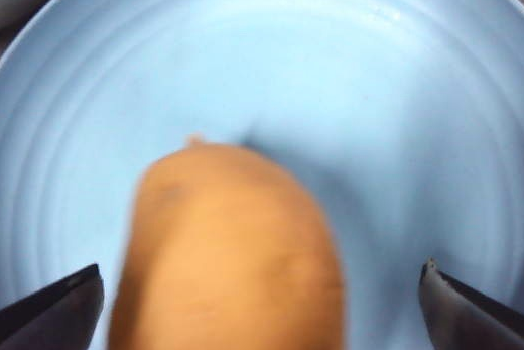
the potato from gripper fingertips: 4 centimeters.
